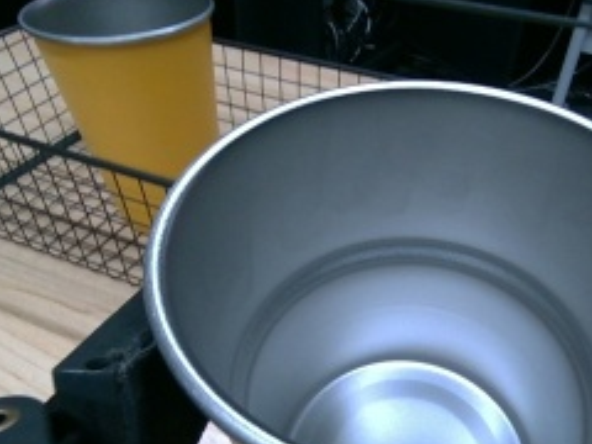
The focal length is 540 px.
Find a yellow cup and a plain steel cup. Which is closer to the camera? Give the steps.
Yellow cup: at (131, 109), depth ≈ 24.2 cm
Plain steel cup: at (440, 287), depth ≈ 12.2 cm
Comparison: 12.2 < 24.2
Answer: plain steel cup
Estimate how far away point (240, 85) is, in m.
0.454
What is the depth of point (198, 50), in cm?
24.6
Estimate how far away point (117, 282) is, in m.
0.278
